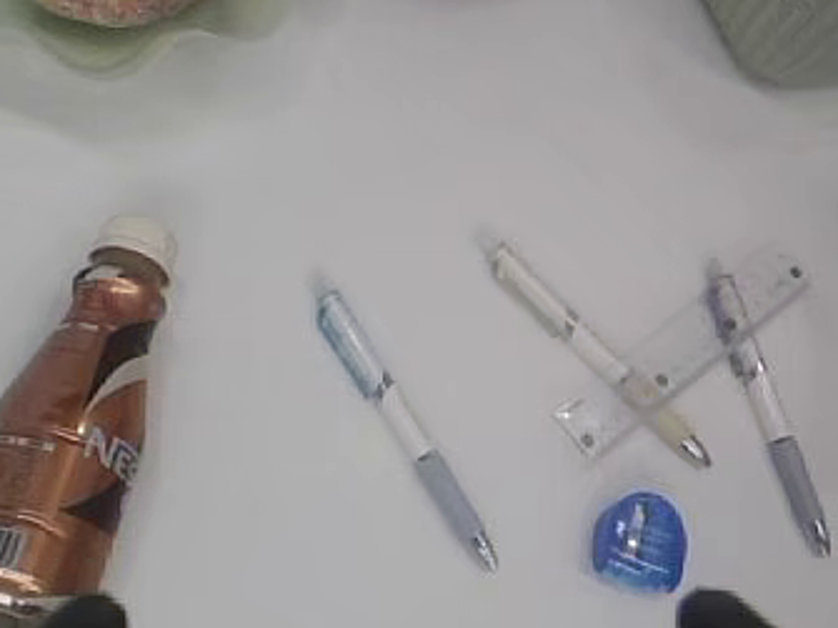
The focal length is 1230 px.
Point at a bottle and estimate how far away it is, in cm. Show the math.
Pixel: (23, 546)
Endpoints: (2, 396), (138, 453)
Span in pixels = sqrt((138 - 2)^2 + (453 - 396)^2) = 147 px
True span: about 5.3 cm
Distance = focal length * true span / span in pixels = 1230 * 5.3 / 147 = 44.3 cm
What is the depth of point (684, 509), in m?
0.55
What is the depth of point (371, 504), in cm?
51.4
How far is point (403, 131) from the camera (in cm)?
58.8
